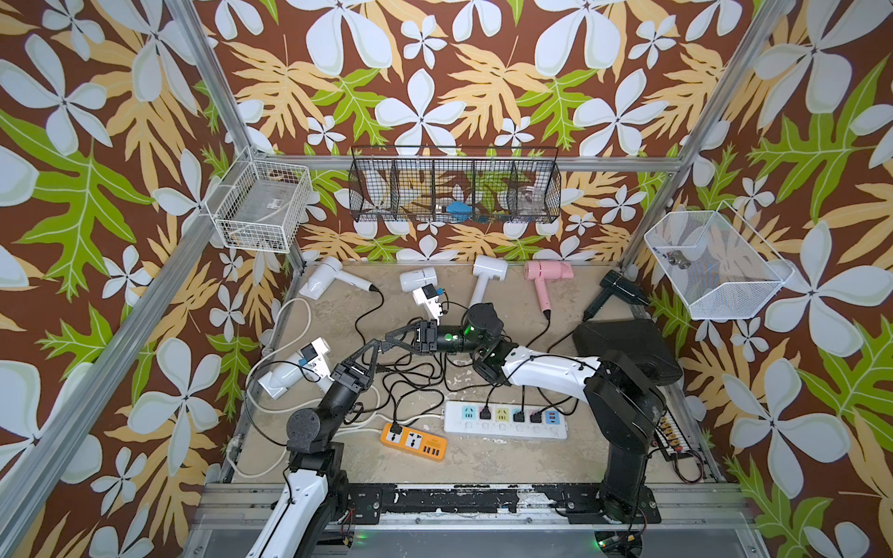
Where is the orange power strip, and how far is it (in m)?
(417, 442), 0.816 m
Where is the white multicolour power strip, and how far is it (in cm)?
(486, 419), 85.1 cm
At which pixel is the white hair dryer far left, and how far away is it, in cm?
(324, 273), 114.5 cm
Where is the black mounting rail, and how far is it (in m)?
(364, 504), 0.755 m
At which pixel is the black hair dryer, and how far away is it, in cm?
(613, 283), 111.0 cm
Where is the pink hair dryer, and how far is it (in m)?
(538, 271), 1.136 m
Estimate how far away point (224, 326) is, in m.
0.856
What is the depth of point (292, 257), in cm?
121.3
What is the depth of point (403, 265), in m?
1.264
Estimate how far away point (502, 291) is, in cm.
114.2
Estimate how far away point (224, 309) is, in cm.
85.9
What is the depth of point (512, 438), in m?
0.846
